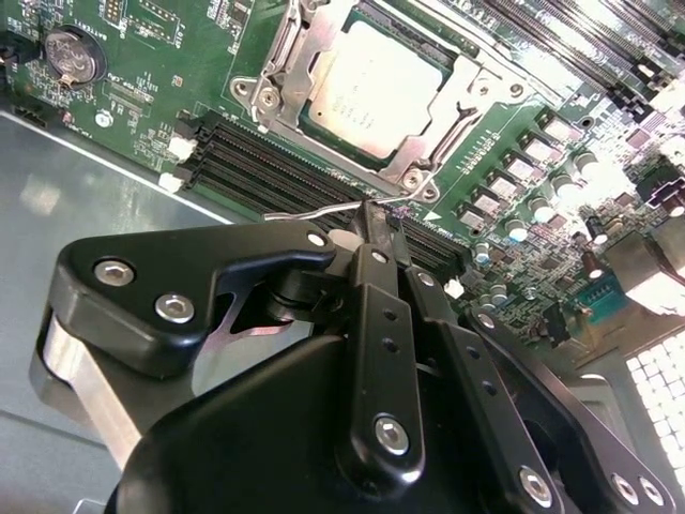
how far away is the spot at pixel (x=85, y=492) from the camera in this shot
(in m)
Answer: Around 0.120 m.
how far away is the spot at pixel (x=675, y=133) from the camera in this shot
(in m)
Answer: Around 0.164 m.
how far away is the spot at pixel (x=575, y=162) from the camera in this shot
(in m)
Answer: Around 0.175 m.
how far away is the spot at pixel (x=325, y=419) from the camera in this shot
(in m)
Answer: Around 0.069 m.
how far away is the spot at pixel (x=212, y=180) from the camera in this shot
(in m)
Answer: Around 0.205 m.
how far away is the spot at pixel (x=486, y=85) from the camera in this shot
(in m)
Answer: Around 0.157 m.
